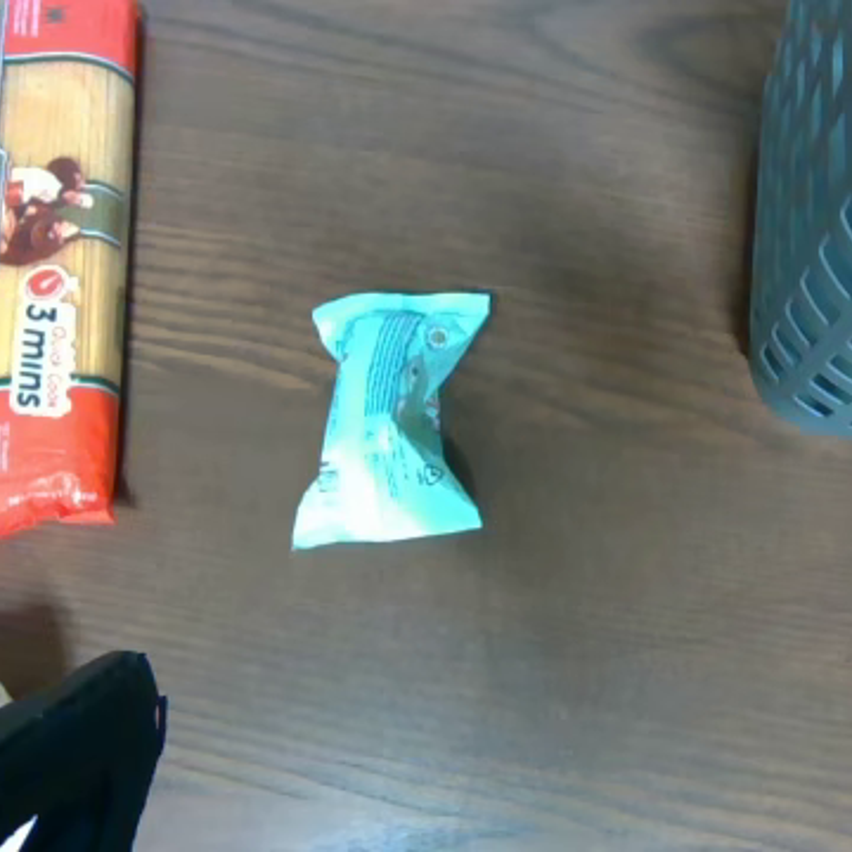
### Report the depth value at the white printed packet located at (384, 495).
[1] 32cm [2] 56cm
1

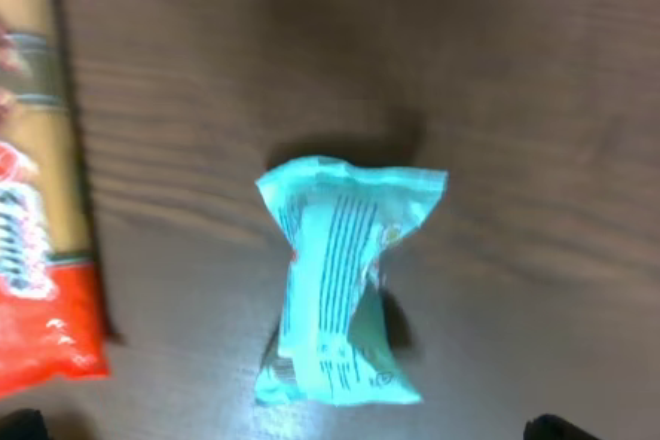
### Report the depth value at the teal packet located at (348, 208).
[1] 6cm [2] 11cm [3] 21cm [4] 3cm
3

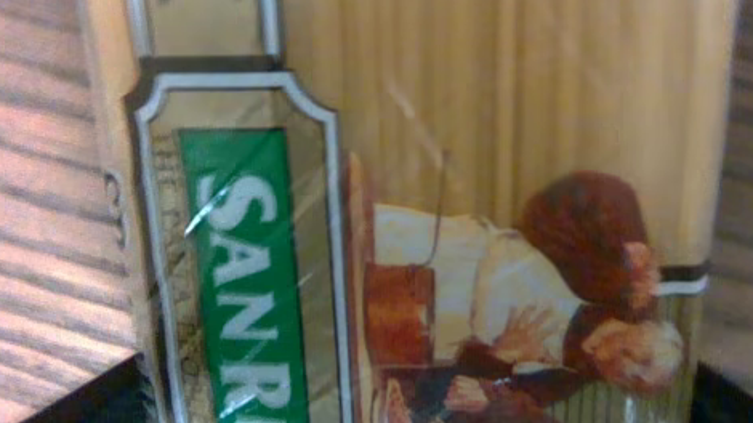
### Report the depth value at the packet located at (409, 69).
[1] 10cm [2] 6cm
2

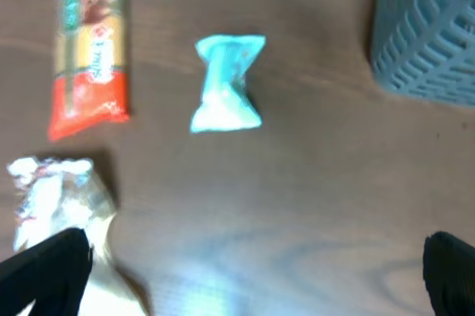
### Report the depth value at the red spaghetti packet located at (91, 82).
[1] 40cm [2] 61cm
1

